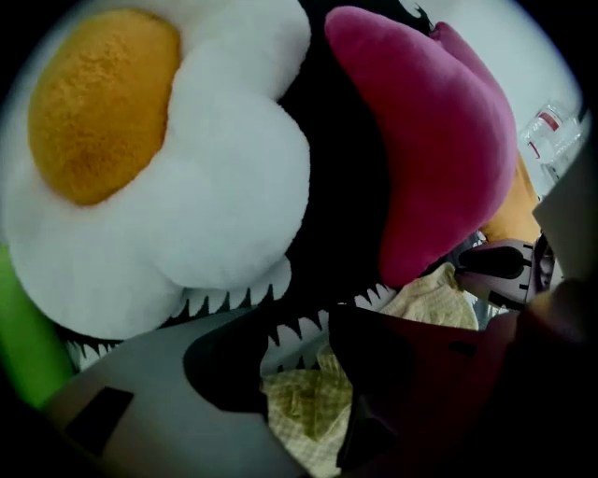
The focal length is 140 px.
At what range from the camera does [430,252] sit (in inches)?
4.38

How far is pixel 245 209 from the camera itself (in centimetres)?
7.0

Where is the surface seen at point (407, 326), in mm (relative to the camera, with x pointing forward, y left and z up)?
(49, -50, -41)

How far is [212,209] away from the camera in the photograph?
62 mm

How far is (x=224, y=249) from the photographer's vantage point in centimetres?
7.6

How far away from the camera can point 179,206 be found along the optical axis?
0.060 meters

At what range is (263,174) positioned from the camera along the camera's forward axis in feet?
0.236

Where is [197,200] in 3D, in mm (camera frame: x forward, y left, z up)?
(61, 51, 19)

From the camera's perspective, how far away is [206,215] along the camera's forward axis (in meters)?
0.061

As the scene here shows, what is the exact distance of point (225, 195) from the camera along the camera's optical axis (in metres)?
0.066

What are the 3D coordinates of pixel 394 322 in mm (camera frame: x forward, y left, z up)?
(55, -47, -42)

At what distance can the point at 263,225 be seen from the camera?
8.5cm
